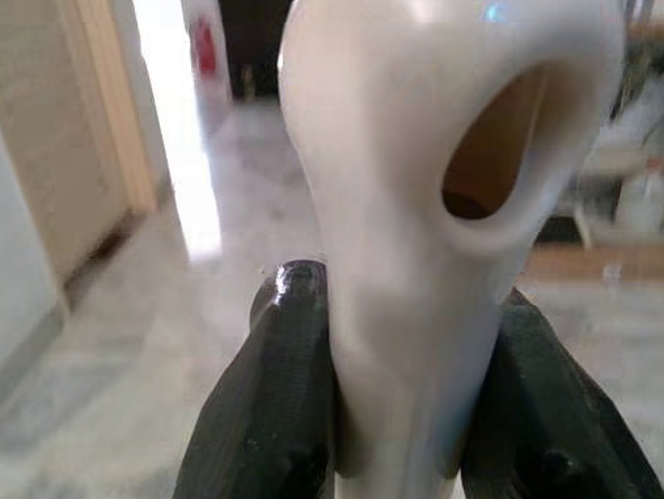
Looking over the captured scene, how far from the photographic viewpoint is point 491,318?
6.1 cm

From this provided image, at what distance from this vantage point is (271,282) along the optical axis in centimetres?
9.8

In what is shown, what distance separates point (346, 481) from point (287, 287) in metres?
0.030

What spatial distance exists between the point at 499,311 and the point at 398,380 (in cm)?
1.4

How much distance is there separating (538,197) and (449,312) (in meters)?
0.016

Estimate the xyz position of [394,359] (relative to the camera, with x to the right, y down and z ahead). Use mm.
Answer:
(7, 13, 61)

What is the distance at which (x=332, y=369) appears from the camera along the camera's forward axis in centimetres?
6.7

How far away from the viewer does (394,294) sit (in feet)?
0.184

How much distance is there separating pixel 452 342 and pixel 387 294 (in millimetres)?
10

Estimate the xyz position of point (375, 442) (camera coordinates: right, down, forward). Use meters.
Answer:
(0.006, 0.025, 0.070)

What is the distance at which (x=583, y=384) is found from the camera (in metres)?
0.066

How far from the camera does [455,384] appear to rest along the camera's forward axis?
64mm

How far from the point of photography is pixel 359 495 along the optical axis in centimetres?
8.0

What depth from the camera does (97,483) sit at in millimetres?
994

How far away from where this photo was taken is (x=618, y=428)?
0.201 ft

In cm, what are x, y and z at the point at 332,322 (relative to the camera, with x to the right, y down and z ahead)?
(0.0, 0.9, 6.7)
